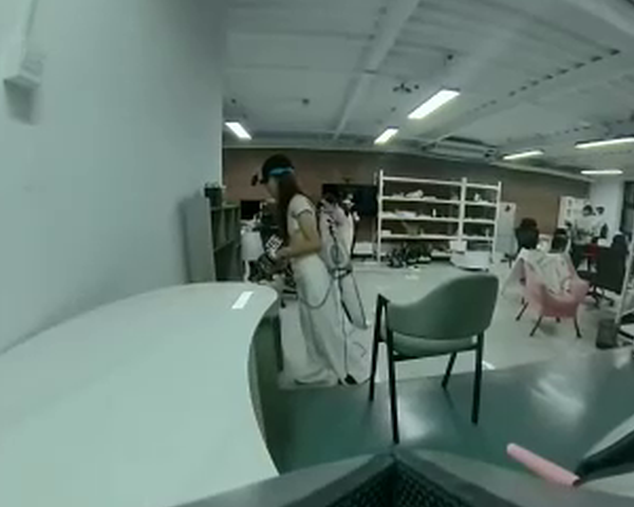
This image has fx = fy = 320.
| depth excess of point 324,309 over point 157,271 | 0.69 m |
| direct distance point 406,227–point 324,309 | 3.31 m |
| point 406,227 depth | 4.95 m |
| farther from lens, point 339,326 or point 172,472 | Point 339,326 |
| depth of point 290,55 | 3.12 m |
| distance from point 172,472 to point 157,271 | 1.18 m |
